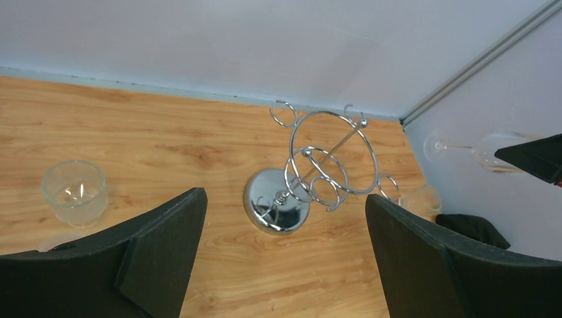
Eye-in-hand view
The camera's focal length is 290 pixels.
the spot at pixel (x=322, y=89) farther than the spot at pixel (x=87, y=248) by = 711 mm.
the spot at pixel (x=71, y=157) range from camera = 478 mm.
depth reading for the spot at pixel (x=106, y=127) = 529 mm.
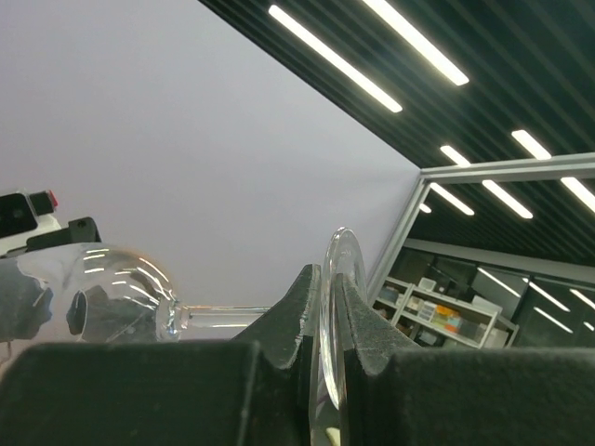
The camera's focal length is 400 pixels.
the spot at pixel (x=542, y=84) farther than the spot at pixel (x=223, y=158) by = 1169 mm.
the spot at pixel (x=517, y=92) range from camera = 2148 mm.
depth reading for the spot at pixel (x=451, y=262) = 4876 mm.
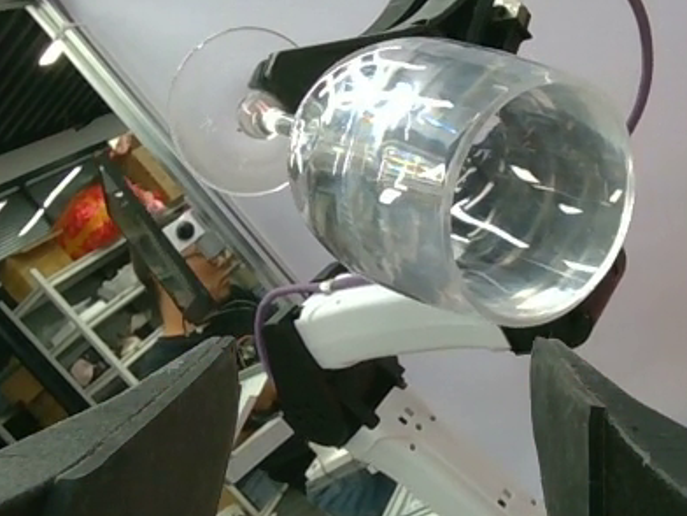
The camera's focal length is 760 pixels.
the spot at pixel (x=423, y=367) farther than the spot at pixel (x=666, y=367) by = 133 mm.
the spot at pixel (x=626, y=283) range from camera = 813 mm.
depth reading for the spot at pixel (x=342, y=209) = 178 mm.
